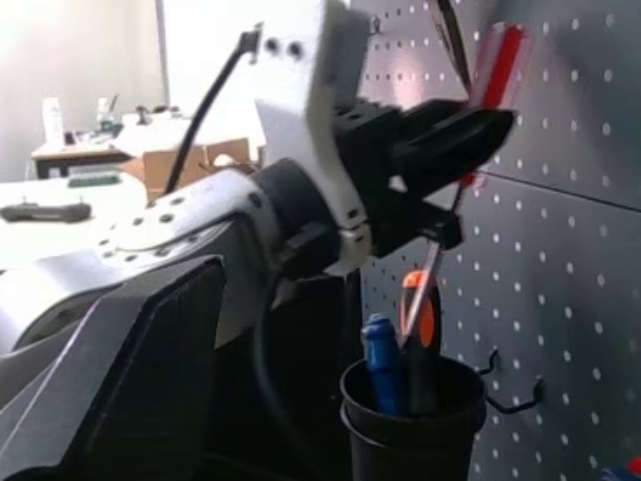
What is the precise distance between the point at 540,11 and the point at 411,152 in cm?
12.4

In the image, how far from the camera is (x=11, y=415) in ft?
0.236

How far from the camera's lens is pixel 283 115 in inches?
11.49

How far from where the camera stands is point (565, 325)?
0.375 metres

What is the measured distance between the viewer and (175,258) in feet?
0.903

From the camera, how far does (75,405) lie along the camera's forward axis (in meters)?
0.070

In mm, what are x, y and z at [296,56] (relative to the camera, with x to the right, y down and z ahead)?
(-9, -75, 280)

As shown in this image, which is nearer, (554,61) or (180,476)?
(180,476)

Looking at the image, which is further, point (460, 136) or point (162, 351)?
point (460, 136)

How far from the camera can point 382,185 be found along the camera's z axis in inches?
12.43

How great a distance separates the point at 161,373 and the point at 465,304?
0.430m

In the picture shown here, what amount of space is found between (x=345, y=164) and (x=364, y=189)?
1.6cm

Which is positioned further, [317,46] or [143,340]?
[317,46]

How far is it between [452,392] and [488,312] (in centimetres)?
8.6

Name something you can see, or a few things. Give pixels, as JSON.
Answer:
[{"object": "cup", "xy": [411, 466]}]

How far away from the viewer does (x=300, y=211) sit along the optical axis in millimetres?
301

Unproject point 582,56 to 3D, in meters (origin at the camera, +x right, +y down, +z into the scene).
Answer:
(0.133, -0.093, 0.331)

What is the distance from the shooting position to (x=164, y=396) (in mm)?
82
